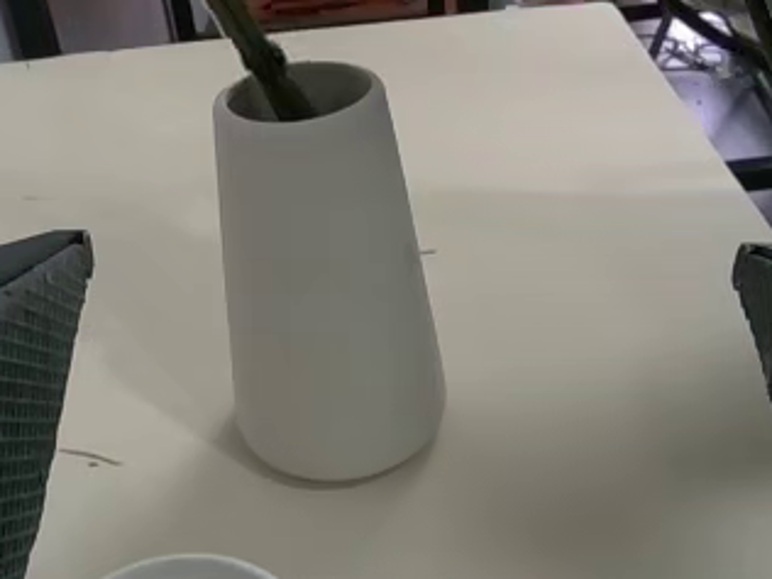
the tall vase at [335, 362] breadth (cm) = 7
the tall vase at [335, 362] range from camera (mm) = 339
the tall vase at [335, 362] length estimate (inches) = 6
